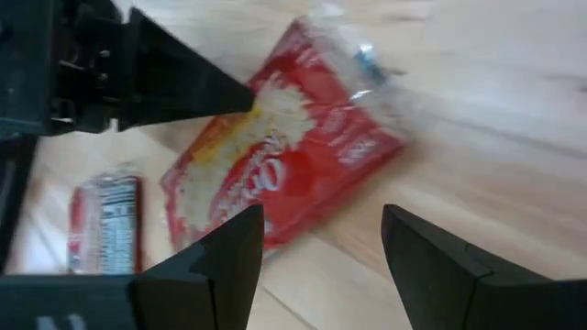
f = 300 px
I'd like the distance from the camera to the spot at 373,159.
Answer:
It's 14.1 centimeters away.
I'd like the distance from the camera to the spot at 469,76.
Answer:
It's 12.9 centimeters away.
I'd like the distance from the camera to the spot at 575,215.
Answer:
It's 10.5 centimeters away.
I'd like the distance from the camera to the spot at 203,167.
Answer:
It's 20.6 centimeters away.
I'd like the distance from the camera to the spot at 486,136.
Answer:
It's 12.3 centimeters away.
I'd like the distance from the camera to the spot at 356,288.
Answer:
It's 14.5 centimeters away.
